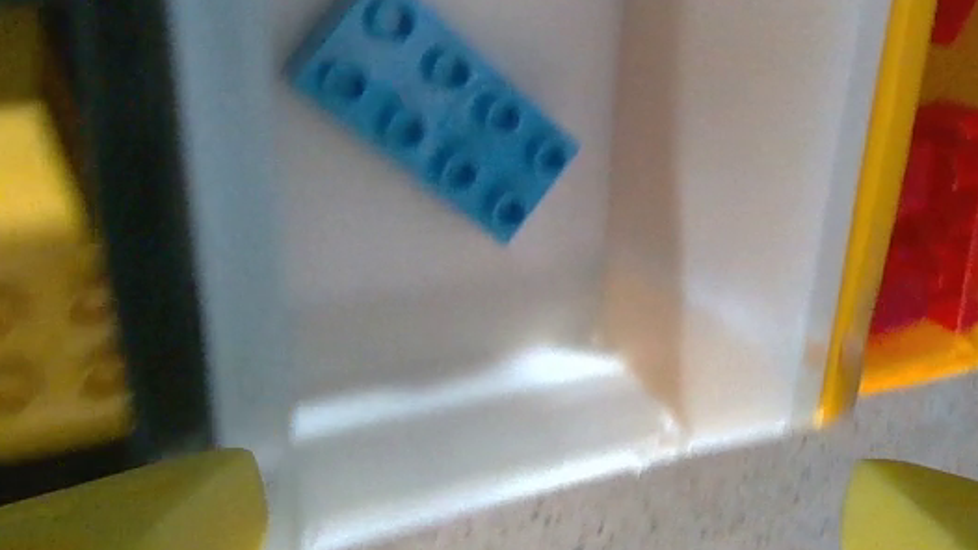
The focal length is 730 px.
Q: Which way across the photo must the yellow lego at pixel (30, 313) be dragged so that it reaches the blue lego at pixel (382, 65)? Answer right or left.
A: right
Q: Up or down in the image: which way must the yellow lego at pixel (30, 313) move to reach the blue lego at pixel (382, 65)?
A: up
